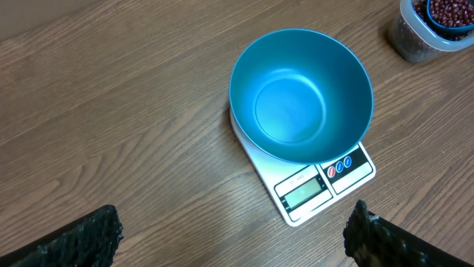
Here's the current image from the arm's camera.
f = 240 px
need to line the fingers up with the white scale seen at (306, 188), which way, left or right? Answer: right
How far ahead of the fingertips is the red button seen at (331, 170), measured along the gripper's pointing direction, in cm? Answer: 21.0 centimetres
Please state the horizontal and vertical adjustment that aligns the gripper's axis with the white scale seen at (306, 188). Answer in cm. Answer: right: 9.5 centimetres and down: 13.9 centimetres
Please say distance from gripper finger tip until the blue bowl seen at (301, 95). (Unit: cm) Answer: 27.7 centimetres
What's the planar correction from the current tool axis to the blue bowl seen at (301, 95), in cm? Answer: right: 9.1 centimetres and down: 2.9 centimetres
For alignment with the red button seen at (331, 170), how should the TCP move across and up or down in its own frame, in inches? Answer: right: 5.2 inches and down: 4.8 inches
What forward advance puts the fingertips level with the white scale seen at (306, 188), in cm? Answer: 19.3 centimetres
